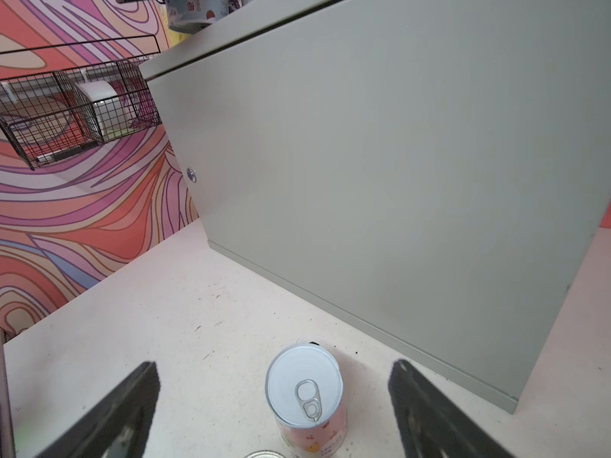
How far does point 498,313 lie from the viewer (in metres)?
0.226

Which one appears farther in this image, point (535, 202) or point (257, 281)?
point (257, 281)

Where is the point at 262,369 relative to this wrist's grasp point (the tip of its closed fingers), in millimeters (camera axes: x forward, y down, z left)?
(229, 118, 43)

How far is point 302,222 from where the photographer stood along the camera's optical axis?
12.79 inches

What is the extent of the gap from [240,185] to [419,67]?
0.263 metres

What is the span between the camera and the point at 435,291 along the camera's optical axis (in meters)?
0.252

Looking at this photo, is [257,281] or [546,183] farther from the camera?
[257,281]

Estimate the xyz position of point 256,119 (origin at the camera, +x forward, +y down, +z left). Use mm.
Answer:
(286, -116, 57)

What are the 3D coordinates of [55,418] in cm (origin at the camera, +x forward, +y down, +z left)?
(29.5, 23.3, 32.6)

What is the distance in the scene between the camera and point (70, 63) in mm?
467

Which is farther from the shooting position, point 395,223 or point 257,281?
point 257,281

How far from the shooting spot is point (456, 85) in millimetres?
169

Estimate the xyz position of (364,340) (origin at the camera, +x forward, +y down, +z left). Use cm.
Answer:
(34.3, 13.4, -7.3)

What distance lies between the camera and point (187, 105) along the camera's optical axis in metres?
0.360

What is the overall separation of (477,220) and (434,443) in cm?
16.1

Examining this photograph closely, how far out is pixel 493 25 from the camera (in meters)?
0.148

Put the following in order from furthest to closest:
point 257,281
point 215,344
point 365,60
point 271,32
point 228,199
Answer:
point 257,281 > point 228,199 > point 215,344 > point 271,32 > point 365,60

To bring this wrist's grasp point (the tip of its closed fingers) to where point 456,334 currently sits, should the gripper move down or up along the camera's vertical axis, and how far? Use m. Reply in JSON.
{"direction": "down", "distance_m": 0.043}

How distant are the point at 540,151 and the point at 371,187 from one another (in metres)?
0.105

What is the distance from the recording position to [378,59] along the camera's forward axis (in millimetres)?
186

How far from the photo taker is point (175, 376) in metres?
0.326

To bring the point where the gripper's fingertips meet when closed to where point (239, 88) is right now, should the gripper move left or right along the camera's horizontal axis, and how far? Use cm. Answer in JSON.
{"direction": "left", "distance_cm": 6.2}

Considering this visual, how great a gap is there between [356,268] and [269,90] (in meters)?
0.203

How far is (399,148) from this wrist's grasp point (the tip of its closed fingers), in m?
0.177

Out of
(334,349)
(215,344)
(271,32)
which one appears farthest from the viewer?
(215,344)

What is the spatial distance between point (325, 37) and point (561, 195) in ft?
0.588

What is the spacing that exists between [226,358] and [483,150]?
1.139 ft
